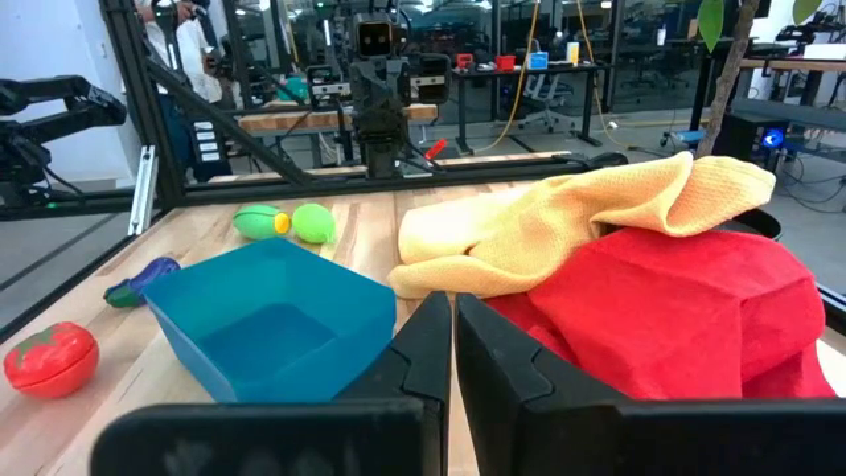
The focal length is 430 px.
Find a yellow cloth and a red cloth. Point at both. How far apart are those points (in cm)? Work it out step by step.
Yellow cloth: at (485, 243), depth ~ 41.3 cm
Red cloth: at (682, 316), depth ~ 24.1 cm
Difference across the image ~ 9.3 cm
Depth difference = 41.3 - 24.1 = 17.2 cm
Straight-line distance = sqrt(difference across the image**2 + depth difference**2) = sqrt(9.3**2 + 17.2**2) = 19.6 cm
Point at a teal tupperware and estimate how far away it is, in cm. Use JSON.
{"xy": [278, 321], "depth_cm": 40.2}
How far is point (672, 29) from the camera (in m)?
4.50
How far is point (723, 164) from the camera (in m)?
0.28
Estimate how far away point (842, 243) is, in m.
2.26
